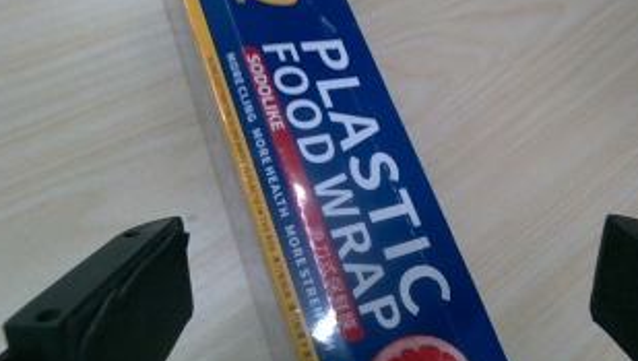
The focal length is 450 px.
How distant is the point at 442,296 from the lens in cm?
11.1

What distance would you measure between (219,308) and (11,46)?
12.9 centimetres

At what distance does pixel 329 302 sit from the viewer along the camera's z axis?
0.105 metres

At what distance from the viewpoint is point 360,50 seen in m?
0.141

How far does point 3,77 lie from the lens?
6.91 inches

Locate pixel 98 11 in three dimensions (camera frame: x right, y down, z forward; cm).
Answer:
(-9.1, -6.9, 19.4)

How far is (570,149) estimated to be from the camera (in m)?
0.206

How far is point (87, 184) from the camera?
0.164 metres

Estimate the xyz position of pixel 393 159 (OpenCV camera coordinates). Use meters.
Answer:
(0.021, -0.006, 0.126)

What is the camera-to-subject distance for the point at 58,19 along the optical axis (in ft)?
0.621

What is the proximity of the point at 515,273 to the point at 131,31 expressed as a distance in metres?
0.186

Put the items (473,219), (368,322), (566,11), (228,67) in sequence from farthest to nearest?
(566,11) → (473,219) → (228,67) → (368,322)

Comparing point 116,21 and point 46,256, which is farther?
point 116,21

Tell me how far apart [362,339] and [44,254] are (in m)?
0.113

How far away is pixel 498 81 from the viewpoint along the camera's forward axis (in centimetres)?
21.5

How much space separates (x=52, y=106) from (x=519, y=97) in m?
0.200

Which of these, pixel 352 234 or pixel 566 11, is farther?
pixel 566 11

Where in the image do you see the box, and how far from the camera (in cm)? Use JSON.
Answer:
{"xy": [354, 238], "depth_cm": 11.3}
